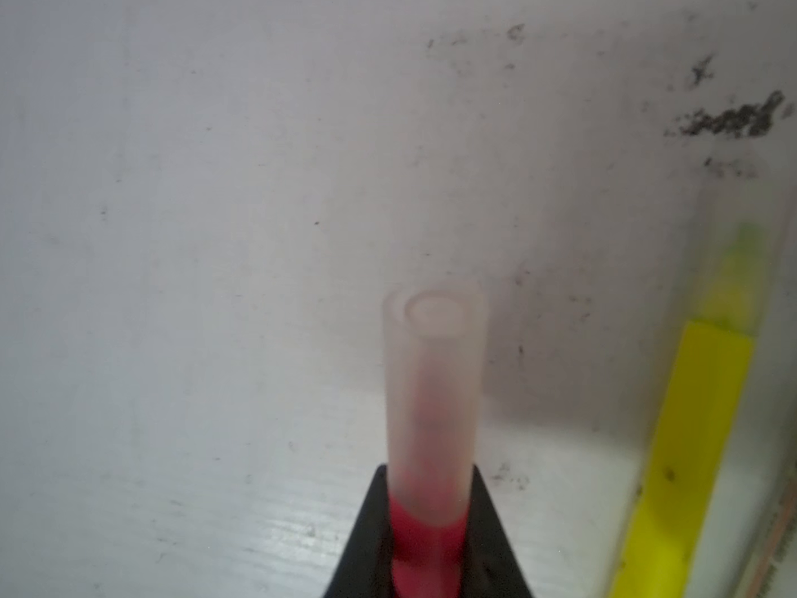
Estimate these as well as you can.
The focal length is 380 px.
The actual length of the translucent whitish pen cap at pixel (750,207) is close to 0.038 m.
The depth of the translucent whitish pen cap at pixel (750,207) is 0.100 m.
